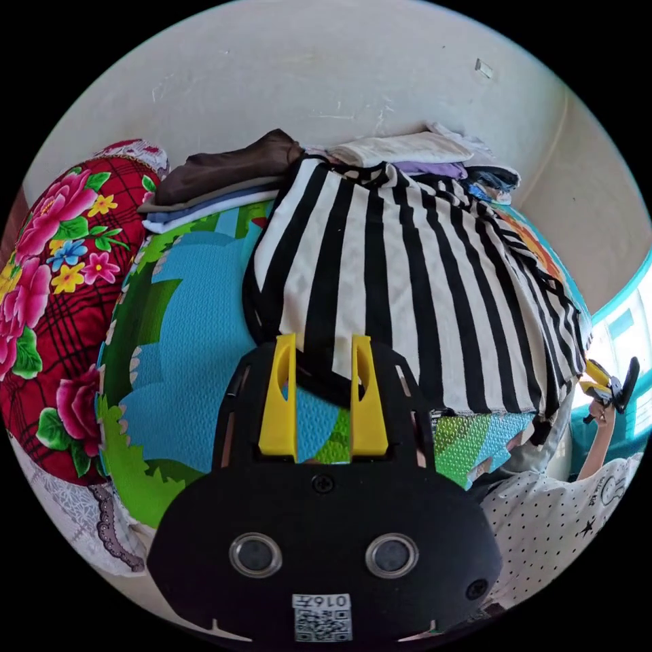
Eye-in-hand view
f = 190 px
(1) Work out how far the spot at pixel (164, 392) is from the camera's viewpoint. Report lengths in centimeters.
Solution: 20.8 cm
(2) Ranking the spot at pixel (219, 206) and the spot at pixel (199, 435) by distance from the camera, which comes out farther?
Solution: the spot at pixel (219, 206)
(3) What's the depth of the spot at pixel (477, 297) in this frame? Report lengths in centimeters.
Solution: 31.5 cm
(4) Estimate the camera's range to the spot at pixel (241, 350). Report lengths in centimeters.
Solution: 25.2 cm
